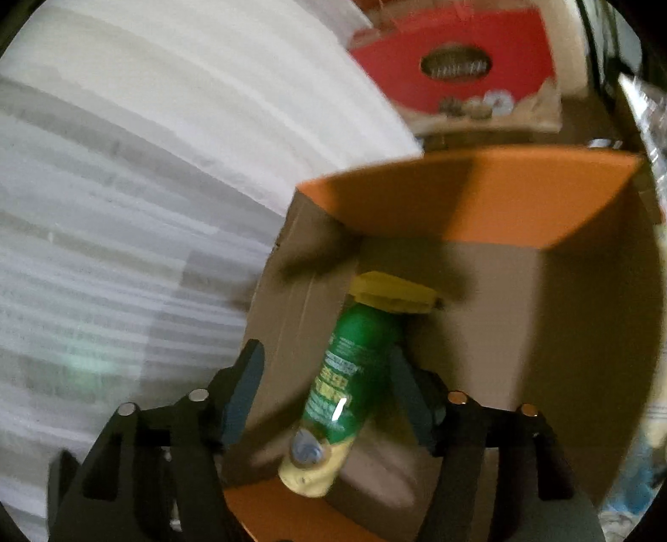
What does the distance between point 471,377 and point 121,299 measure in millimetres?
401

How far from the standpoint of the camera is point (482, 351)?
156 mm

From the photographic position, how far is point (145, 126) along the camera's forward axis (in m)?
0.145

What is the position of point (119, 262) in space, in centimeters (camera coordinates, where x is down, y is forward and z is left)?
(-1.2, 25.0, 27.1)

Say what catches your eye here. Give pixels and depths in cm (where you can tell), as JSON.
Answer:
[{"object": "red box", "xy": [455, 66]}, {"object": "can", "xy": [354, 369], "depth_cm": 18.1}]

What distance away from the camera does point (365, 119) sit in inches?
12.72

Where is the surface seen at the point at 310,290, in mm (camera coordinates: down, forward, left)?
(18, 242, 21)

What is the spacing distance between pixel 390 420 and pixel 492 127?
488 millimetres

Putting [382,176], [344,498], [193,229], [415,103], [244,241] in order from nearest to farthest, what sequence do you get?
[382,176] < [344,498] < [193,229] < [244,241] < [415,103]

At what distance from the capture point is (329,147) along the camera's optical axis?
30.0 centimetres

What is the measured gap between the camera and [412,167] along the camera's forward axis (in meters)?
0.131

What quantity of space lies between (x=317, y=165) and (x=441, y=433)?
0.285 metres

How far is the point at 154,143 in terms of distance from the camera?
16.4 centimetres

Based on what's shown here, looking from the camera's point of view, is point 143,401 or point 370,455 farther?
point 143,401

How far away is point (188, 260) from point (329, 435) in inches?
11.19

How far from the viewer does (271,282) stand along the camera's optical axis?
0.217 metres

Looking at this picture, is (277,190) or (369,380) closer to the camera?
(369,380)

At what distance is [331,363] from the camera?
0.190 m
